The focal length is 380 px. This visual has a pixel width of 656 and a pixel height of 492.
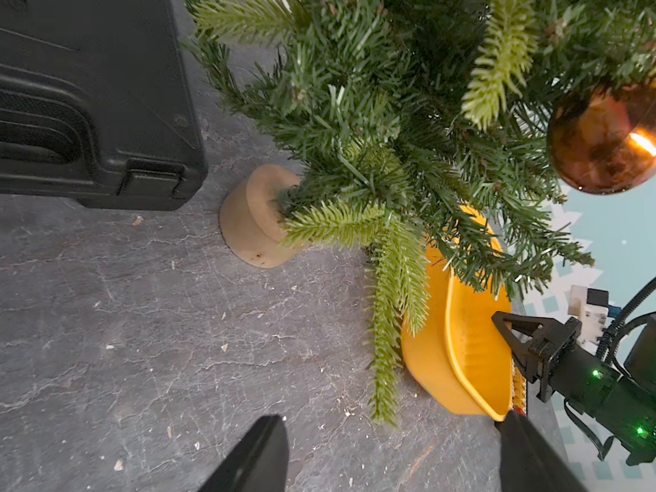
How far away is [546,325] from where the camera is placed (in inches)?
17.15

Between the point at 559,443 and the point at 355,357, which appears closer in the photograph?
the point at 355,357

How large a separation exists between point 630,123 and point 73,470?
322 mm

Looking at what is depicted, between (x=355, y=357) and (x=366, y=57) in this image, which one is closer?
(x=366, y=57)

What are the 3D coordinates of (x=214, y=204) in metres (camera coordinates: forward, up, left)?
(0.363, 0.034, 0.098)

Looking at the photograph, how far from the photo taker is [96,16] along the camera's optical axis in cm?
26.8

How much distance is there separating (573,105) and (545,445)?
127 mm

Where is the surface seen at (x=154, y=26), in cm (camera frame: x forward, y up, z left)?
(29.3, 14.4, 11.8)

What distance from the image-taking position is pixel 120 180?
0.861 feet

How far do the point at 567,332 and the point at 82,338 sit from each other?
467 millimetres

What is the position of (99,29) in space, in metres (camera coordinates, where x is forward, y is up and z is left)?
(0.267, 0.127, 0.140)

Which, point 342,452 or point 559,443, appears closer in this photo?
point 342,452

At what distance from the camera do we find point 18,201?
27.3 centimetres

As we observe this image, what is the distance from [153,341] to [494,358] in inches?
15.64

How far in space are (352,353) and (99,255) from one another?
238 millimetres

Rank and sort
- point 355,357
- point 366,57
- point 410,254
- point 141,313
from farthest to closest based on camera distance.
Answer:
point 355,357
point 141,313
point 410,254
point 366,57

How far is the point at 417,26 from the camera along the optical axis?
194mm

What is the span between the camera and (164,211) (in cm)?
31.6

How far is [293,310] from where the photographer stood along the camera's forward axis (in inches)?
14.79

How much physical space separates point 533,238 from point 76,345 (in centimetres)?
28.8

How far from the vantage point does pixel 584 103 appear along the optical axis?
0.455ft

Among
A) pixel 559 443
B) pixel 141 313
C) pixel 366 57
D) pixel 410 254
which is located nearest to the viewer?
pixel 366 57

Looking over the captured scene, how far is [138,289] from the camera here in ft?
0.972
